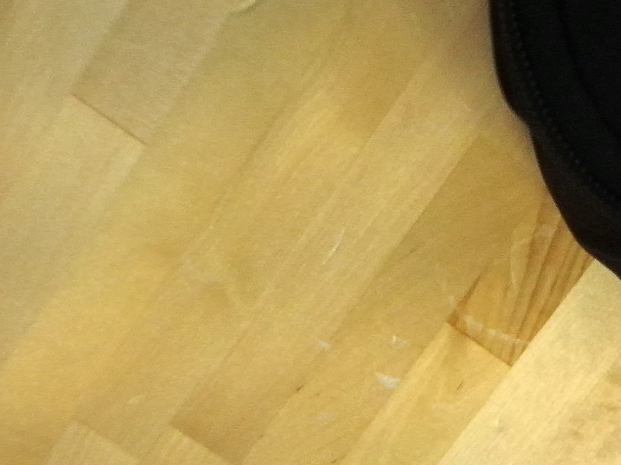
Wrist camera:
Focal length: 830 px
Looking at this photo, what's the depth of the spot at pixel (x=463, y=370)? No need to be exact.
11in.
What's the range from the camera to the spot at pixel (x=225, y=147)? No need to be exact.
11in.
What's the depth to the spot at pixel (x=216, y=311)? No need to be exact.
11in.
